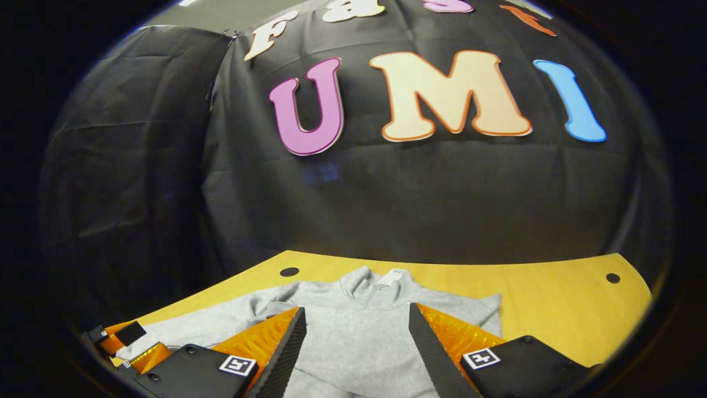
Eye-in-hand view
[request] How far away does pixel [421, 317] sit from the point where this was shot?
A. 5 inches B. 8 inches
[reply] A. 5 inches
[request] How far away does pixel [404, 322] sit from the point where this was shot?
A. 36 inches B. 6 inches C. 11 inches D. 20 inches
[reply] C. 11 inches
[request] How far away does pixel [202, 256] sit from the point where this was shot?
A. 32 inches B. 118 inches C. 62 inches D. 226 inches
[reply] A. 32 inches
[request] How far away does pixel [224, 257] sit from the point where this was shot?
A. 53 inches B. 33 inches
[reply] B. 33 inches
